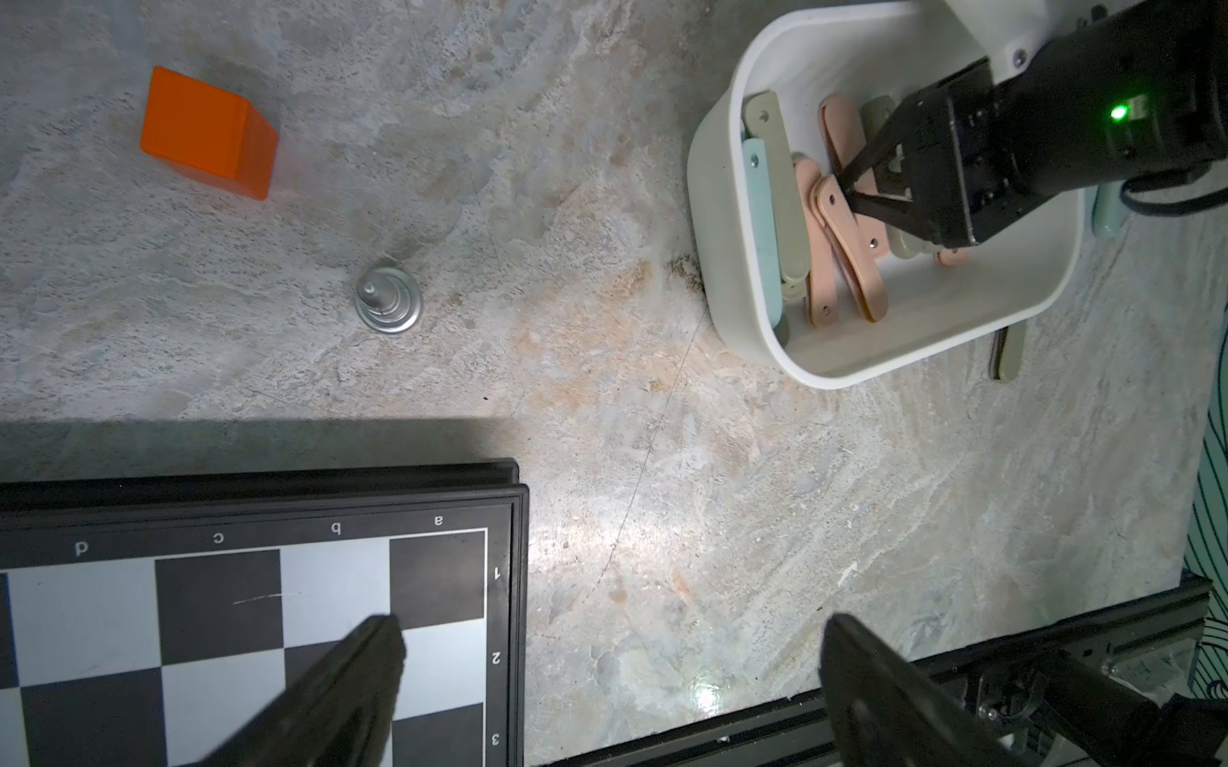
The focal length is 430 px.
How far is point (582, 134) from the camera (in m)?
0.228
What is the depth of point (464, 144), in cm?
21.1
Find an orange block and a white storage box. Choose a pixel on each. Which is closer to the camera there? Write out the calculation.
Orange block: at (206, 131), depth ~ 15.7 cm
White storage box: at (863, 52), depth ~ 23.1 cm
Compare the depths: 15.7 < 23.1
Closer: orange block
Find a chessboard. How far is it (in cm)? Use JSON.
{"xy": [173, 608], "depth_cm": 16.0}
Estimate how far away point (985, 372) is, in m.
0.346
